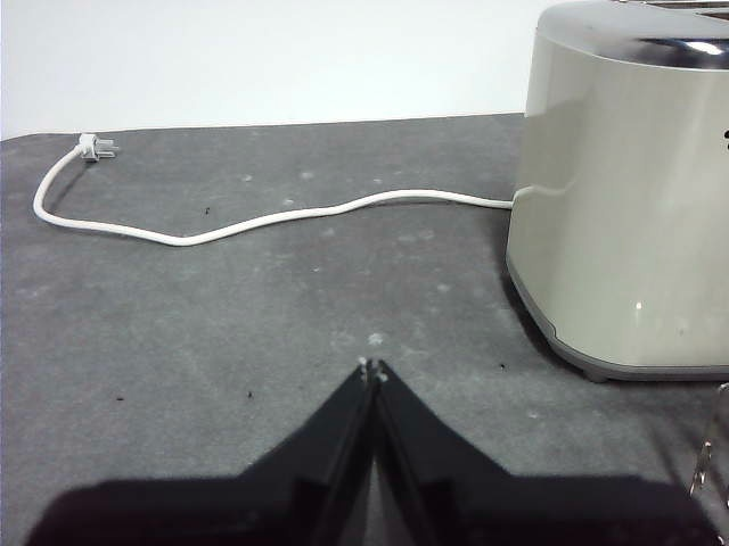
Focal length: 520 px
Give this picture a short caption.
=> Cream toaster, unplugged, on a grey surface
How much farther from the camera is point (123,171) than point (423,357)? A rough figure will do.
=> About 27 cm.
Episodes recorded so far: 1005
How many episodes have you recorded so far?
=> 1005 episodes
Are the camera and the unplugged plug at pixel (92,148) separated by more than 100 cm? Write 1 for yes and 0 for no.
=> 0
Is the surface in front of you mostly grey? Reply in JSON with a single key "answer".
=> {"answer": "yes"}
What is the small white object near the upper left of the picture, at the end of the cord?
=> It is an electrical plug with its metal prongs showing.
